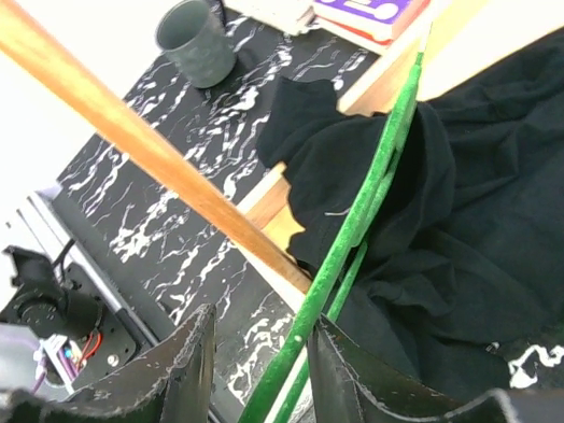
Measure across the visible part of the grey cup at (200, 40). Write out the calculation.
Physical size ≈ 8.7 cm
Endpoints: (172, 63), (222, 24)
Size in pixels = √((222 − 172)² + (63 − 24)²) = 63 px
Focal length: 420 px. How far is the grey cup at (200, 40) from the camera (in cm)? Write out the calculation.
Depth = focal length × physical size ÷ size in pixels = 420 × 8.7 ÷ 63 = 58.0 cm
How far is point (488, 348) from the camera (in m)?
0.372
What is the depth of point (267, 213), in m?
0.492
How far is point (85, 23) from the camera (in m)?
0.647
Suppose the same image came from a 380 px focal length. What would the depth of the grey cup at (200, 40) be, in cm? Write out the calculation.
Depth = focal length × physical size ÷ size in pixels = 380 × 8.7 ÷ 63 = 52.5 cm
